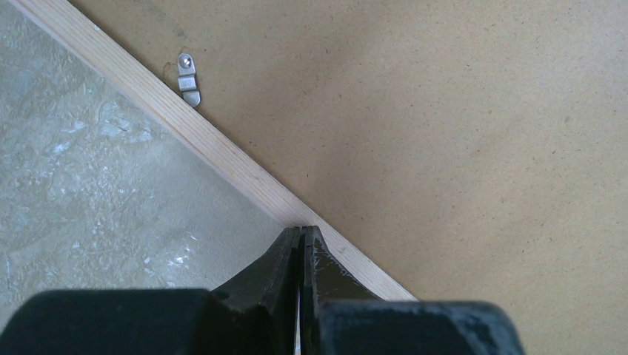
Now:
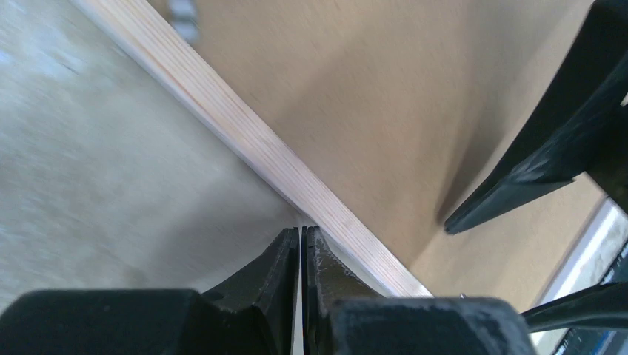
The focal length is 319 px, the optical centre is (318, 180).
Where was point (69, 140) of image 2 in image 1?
[121, 180]
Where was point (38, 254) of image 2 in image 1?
[101, 265]
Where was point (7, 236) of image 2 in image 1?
[82, 251]
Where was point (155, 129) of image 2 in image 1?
[181, 168]
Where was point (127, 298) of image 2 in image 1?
on the gripper
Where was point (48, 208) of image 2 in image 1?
[107, 230]
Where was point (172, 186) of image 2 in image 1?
[195, 212]
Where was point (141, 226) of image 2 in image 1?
[172, 245]
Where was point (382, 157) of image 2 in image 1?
[384, 181]
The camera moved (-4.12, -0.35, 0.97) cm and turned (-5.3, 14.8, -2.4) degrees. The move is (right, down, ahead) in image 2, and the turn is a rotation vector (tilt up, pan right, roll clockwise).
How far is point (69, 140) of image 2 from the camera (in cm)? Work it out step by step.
Match in image 1: (121, 180)
Lens distortion: small
Without the rotation = (121, 180) rotated by (5.3, -14.8, 2.4) degrees = (-19, 134)
Parallax in x = -19 - 69 = -88 px
Pixels from centre = -19 - 318 = -337 px
Depth = (focal length · move right - pixels from centre · move ahead) / parallax = (319 · (-4.12) - (-337) · 0.97) / (-88) = (-1314.28 - (-326.89)) / (-88) = -987.39 / (-88) = 11.2 cm
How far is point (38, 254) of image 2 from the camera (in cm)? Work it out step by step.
Match in image 1: (101, 265)
Lens distortion: small
Without the rotation = (101, 265) rotated by (5.3, -14.8, 2.4) degrees = (-46, 238)
Parallax in x = -46 - 38 = -84 px
Pixels from centre = -46 - 318 = -364 px
Depth = (focal length · move right - pixels from centre · move ahead) / parallax = (319 · (-4.12) - (-364) · 0.97) / (-84) = (-1314.28 - (-353.08)) / (-84) = -961.2 / (-84) = 11.4 cm
